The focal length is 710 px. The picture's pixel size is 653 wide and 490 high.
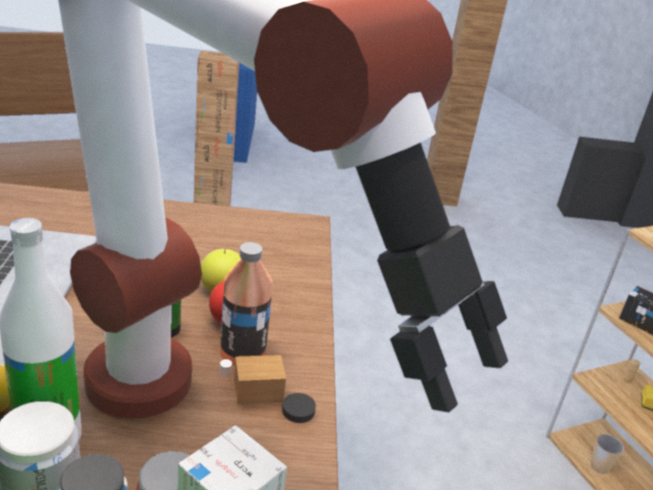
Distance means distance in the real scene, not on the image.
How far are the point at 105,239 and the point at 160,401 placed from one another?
0.763 feet

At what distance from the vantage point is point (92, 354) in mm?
959

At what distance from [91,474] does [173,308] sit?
1.197 ft

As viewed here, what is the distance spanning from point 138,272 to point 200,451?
0.246 m

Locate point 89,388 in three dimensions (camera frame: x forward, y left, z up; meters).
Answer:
(0.915, 0.306, -0.185)

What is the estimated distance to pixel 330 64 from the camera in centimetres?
49.4

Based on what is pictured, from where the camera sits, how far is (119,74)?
29.12 inches

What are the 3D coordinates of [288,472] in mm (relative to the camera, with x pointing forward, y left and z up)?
(874, 47, -280)

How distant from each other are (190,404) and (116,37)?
19.06 inches

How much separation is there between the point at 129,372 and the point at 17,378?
156 mm

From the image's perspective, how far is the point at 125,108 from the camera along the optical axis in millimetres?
756

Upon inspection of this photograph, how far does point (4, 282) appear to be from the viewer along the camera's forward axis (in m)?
1.107

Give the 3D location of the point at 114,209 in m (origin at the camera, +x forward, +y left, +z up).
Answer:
(0.798, 0.239, 0.040)

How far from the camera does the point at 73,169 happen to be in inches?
93.66

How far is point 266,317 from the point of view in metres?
1.000

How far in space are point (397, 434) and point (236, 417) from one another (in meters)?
1.309

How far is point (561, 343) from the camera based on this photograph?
265.2cm

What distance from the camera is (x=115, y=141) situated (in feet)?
2.512
